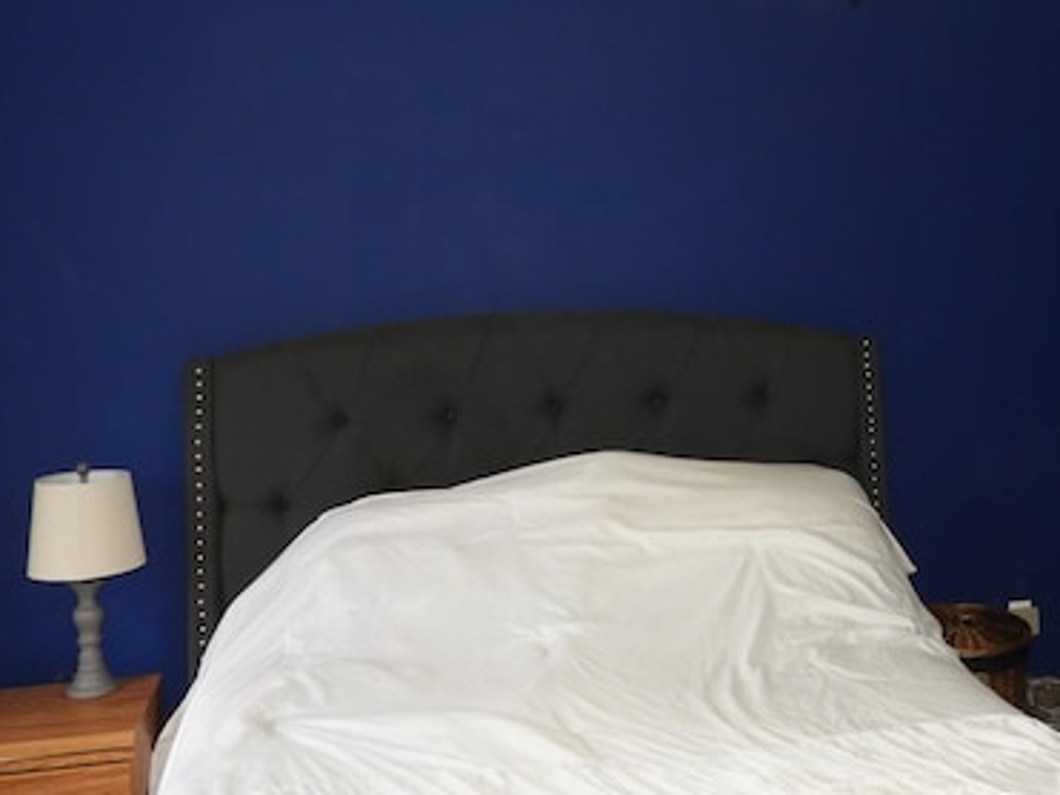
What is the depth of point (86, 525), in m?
2.588
